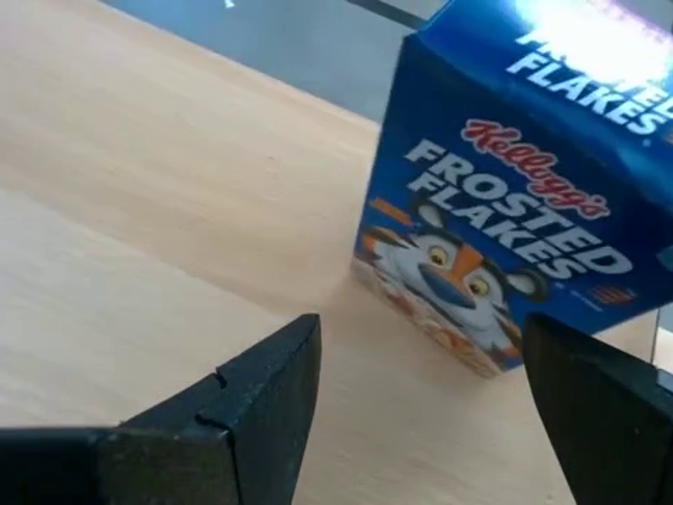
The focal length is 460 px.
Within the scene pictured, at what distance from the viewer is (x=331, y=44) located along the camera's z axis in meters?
1.561

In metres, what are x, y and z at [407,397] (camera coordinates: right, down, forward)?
(0.028, 0.056, 0.173)

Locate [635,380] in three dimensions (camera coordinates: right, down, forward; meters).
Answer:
(0.046, 0.020, 0.065)

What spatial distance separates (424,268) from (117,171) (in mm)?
144

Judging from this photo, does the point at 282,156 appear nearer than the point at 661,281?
No

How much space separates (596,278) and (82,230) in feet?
0.622

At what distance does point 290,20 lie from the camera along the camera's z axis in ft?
5.208

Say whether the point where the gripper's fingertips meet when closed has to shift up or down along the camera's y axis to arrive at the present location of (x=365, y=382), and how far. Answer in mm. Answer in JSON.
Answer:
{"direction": "down", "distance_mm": 31}

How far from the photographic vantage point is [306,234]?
199 millimetres

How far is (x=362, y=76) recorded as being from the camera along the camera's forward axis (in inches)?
59.49

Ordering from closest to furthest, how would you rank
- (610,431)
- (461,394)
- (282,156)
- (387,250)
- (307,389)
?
(610,431), (307,389), (387,250), (461,394), (282,156)

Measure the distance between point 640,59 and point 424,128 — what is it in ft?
0.137

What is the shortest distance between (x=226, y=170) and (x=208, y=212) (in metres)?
0.022

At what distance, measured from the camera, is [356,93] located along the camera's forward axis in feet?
4.837

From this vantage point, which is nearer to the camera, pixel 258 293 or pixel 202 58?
pixel 258 293

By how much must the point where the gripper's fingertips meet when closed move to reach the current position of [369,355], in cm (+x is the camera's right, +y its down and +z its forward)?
(-0.9, 2.2, 7.2)

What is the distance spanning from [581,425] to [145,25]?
10.22 inches

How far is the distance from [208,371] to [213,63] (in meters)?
0.150

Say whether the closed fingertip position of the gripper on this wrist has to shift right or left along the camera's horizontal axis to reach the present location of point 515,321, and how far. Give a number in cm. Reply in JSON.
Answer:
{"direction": "right", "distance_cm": 3.0}

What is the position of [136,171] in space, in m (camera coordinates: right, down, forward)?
(-0.086, -0.035, 0.207)

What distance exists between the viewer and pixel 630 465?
0.062 metres

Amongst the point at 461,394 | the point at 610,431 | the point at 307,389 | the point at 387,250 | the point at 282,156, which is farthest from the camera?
the point at 282,156

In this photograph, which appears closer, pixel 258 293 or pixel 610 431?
pixel 610 431

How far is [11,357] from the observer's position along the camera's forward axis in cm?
17.4

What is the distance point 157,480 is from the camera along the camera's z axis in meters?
0.047

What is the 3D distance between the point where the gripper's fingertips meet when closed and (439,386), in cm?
7.8

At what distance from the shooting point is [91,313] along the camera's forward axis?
0.182m
